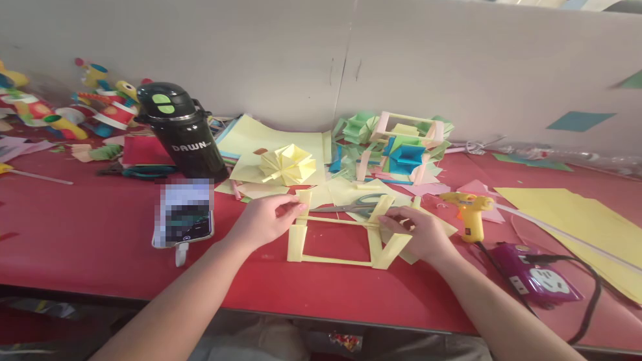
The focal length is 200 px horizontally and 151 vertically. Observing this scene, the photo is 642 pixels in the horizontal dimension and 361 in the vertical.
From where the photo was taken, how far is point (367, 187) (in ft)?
1.500

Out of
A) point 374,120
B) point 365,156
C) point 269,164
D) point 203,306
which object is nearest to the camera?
point 203,306

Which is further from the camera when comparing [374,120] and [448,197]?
[374,120]

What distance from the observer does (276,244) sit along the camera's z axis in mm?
320

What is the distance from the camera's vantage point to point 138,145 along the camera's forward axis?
0.441 metres

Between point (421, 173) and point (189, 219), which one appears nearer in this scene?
point (189, 219)

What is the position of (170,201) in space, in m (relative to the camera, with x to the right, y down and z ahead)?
(-0.265, 0.049, 0.350)

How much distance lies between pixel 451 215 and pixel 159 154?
638 mm

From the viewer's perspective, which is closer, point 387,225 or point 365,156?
point 387,225

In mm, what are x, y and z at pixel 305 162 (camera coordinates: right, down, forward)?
(-30, -47, 398)

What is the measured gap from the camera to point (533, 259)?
0.298m

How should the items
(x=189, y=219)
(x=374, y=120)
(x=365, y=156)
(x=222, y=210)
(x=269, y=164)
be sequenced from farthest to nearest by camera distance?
(x=374, y=120)
(x=365, y=156)
(x=269, y=164)
(x=222, y=210)
(x=189, y=219)

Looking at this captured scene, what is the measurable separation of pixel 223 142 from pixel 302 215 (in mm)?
354

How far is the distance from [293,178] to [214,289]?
10.45 inches

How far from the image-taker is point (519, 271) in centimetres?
29.8

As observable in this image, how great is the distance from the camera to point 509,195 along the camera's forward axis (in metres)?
0.491

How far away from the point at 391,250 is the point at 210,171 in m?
0.378

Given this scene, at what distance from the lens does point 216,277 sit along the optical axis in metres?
0.228

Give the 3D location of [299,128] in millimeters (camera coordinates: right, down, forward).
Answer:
(-67, -217, 649)

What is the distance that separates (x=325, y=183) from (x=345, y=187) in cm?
4.5

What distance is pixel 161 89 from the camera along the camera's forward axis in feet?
1.000

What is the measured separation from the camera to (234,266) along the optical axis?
0.800 feet

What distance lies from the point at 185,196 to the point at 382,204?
33.5cm
